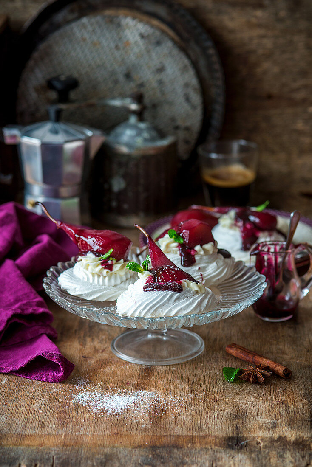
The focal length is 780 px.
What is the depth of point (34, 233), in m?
0.982
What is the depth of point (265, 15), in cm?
119.2
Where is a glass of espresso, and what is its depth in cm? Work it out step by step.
Location: (228, 171)
Edges: (226, 205), (231, 139)
Apparent size = sqrt((231 - 226)**2 + (205 - 139)**2) = 66 px
Actual size ~ 9.6 cm
Depth = focal length * actual size / apparent size = 780 * 9.6 / 66 = 113.5 cm
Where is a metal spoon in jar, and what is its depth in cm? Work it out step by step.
Location: (288, 241)
Edges: (276, 293), (296, 210)
Apparent size = sqrt((296 - 276)**2 + (293 - 210)**2) = 85 px
Actual size ~ 9.4 cm
Depth = focal length * actual size / apparent size = 780 * 9.4 / 85 = 86.3 cm
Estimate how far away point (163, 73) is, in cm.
119.2
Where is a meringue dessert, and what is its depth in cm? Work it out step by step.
Location: (163, 290)
Edges: (129, 285), (216, 298)
Apparent size = sqrt((216 - 129)**2 + (298 - 285)**2) = 88 px
Actual size ~ 8.4 cm
Depth = focal length * actual size / apparent size = 780 * 8.4 / 88 = 74.5 cm
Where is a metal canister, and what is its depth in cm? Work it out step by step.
Location: (134, 174)
Edges: (122, 225), (141, 108)
Apparent size = sqrt((141 - 122)**2 + (225 - 108)**2) = 119 px
Actual size ~ 17.3 cm
Depth = focal length * actual size / apparent size = 780 * 17.3 / 119 = 113.4 cm
